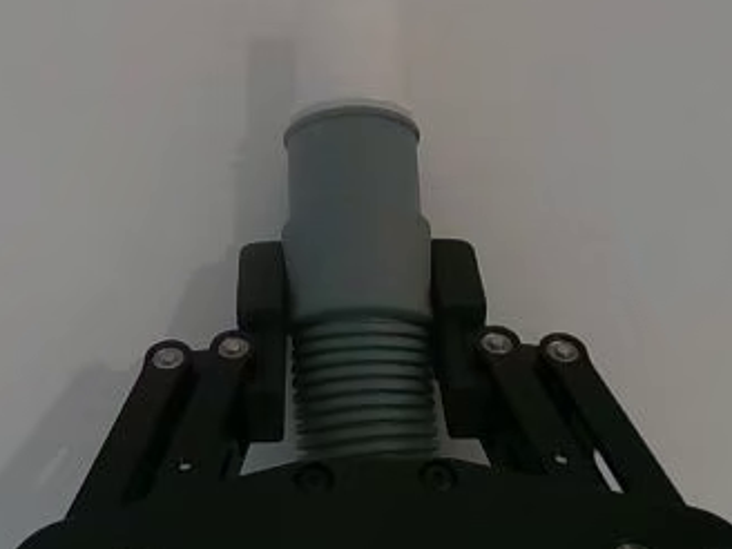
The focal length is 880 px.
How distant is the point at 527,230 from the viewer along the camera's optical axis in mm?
183

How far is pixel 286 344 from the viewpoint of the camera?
0.16 meters

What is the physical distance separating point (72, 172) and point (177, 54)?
35 mm

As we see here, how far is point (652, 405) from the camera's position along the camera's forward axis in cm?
17.6

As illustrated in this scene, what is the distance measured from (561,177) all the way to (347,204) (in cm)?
5.1

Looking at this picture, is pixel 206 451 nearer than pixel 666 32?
Yes

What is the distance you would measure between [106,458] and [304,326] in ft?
0.14

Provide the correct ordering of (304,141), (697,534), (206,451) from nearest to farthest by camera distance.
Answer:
(697,534) → (206,451) → (304,141)

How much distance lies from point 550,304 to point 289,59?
0.249 ft

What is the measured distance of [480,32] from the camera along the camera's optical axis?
7.71 inches

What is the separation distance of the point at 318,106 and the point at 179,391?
61 millimetres

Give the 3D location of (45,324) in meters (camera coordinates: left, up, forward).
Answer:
(0.062, -0.010, 0.169)

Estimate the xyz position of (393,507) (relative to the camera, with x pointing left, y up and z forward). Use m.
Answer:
(-0.004, -0.030, 0.120)

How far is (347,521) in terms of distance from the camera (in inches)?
4.64

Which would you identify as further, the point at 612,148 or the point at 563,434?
the point at 612,148

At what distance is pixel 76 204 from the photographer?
17.6cm

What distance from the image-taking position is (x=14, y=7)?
0.612 ft

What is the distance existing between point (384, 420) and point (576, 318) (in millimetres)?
47

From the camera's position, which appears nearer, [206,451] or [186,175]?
[206,451]

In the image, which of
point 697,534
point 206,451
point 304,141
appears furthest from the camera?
point 304,141

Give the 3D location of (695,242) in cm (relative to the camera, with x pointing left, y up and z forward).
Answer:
(-6.9, 0.7, 18.8)

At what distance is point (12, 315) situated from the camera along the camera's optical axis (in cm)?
16.8

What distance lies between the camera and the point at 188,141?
0.18 m
